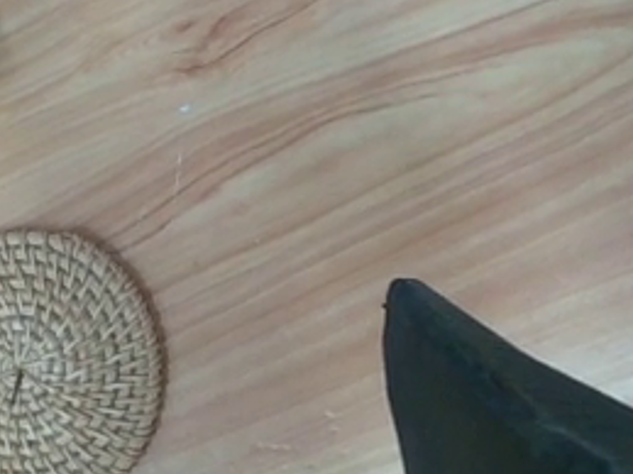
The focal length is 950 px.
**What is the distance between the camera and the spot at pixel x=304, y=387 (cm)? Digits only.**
30.9

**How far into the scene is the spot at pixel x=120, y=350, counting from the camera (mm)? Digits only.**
314

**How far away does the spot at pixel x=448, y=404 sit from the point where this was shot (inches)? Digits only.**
4.6

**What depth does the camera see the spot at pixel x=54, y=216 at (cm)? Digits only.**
32.4

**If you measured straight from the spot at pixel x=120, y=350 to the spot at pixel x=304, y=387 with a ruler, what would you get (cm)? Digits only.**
6.2

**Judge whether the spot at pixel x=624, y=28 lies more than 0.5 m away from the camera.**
No.

